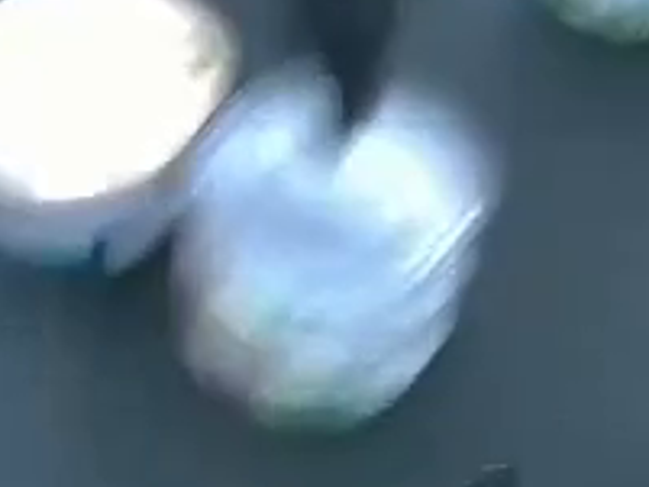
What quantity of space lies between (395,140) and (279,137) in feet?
0.114

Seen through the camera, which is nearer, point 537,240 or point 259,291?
point 259,291

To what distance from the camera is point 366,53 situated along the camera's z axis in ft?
0.887

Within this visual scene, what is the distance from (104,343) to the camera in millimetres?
349

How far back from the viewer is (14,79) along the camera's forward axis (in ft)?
1.172

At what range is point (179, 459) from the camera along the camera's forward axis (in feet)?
1.063

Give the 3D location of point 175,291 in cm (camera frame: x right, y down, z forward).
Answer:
(-4.8, 1.7, 36.4)

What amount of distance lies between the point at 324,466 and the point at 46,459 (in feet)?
0.265

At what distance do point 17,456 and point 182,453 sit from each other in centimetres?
4.6

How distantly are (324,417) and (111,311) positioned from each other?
0.258ft

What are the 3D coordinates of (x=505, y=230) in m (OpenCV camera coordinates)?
(0.069, -0.005, 0.393)

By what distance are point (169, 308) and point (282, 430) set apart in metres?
0.059

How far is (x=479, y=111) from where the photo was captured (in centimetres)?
43.3

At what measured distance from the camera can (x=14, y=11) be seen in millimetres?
374

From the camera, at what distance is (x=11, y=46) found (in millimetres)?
364

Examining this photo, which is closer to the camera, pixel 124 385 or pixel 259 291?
pixel 259 291

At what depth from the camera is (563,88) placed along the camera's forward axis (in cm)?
44.7

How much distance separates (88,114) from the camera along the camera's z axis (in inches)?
13.86

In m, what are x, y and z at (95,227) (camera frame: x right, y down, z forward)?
(-0.071, -0.004, 0.355)

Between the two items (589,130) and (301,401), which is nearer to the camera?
(301,401)

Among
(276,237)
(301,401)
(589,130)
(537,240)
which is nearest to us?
(276,237)

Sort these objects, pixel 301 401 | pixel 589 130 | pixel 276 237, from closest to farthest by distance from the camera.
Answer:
pixel 276 237 < pixel 301 401 < pixel 589 130

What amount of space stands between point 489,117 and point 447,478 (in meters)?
0.167
